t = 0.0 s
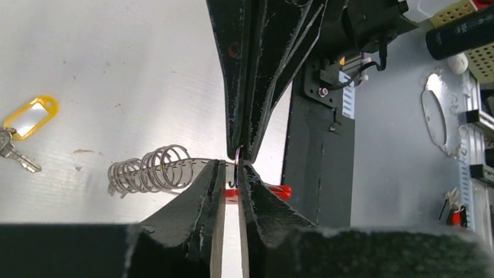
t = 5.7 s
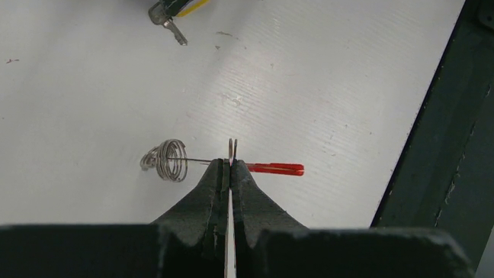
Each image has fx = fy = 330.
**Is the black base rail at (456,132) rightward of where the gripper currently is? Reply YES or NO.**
YES

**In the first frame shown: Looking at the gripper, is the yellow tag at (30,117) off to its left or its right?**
left

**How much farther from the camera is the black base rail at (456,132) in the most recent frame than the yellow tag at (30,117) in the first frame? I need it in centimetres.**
8.7 centimeters

